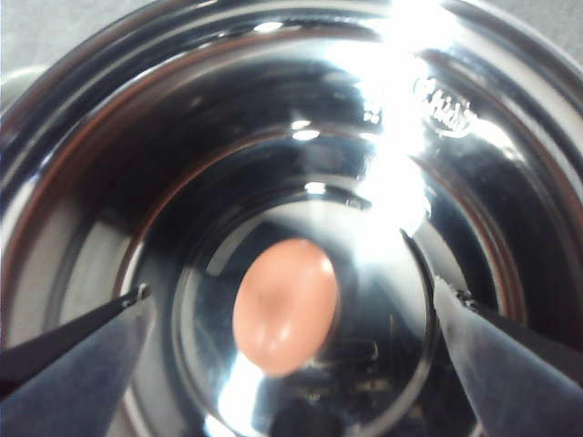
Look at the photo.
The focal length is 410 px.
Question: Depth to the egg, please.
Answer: 17.2 cm

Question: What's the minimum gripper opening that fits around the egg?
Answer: 4.3 cm

